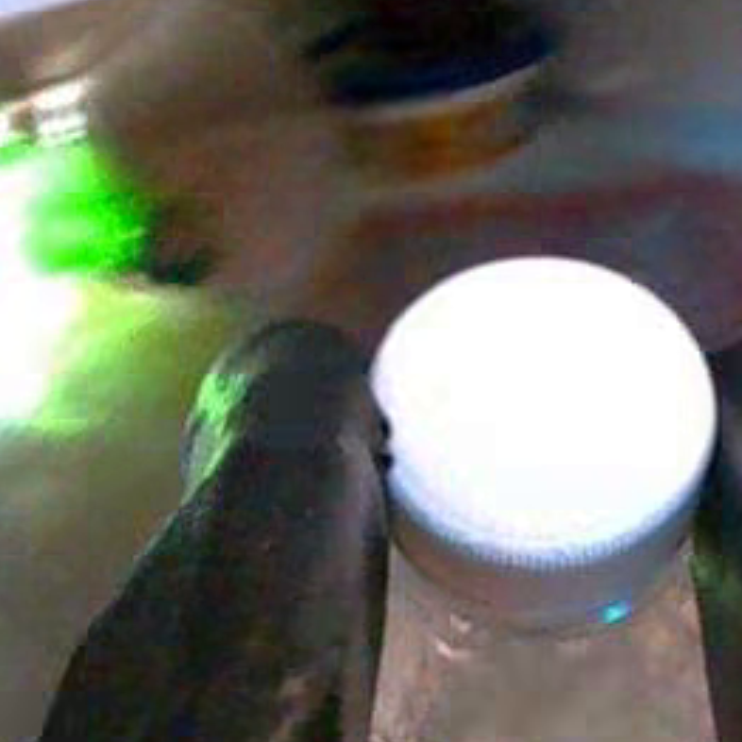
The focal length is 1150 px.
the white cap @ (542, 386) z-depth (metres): 0.089
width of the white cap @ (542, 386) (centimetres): 2.5
